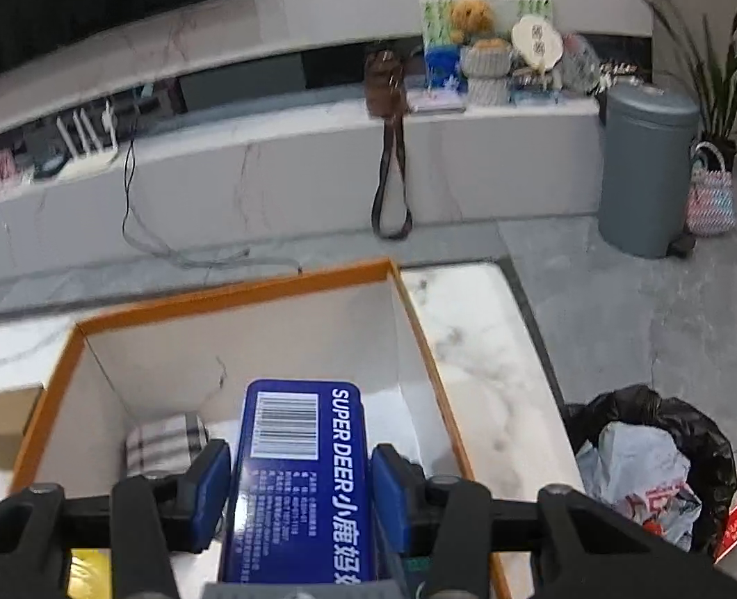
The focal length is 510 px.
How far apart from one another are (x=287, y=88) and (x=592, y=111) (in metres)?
0.874

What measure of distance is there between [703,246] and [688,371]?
522 millimetres

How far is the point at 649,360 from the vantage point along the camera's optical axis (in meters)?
0.920

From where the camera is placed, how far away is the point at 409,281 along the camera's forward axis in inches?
19.82

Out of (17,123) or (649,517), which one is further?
(17,123)

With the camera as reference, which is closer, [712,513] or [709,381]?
[712,513]

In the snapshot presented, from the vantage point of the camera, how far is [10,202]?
1344mm

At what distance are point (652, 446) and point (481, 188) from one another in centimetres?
99.4

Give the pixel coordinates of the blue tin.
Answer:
(300, 476)

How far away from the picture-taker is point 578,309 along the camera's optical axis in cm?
107.1

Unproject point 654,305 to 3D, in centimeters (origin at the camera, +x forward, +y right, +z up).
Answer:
(104.9, 64.8, -0.4)

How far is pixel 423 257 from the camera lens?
4.234 ft

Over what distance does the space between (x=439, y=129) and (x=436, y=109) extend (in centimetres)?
6.9

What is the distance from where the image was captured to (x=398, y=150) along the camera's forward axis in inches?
51.05

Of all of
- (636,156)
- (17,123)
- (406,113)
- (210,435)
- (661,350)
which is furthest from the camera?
(17,123)

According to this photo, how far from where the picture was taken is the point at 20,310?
1.351 meters

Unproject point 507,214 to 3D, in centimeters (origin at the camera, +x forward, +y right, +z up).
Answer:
(139.7, 38.8, 23.5)

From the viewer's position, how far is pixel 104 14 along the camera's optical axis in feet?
3.867
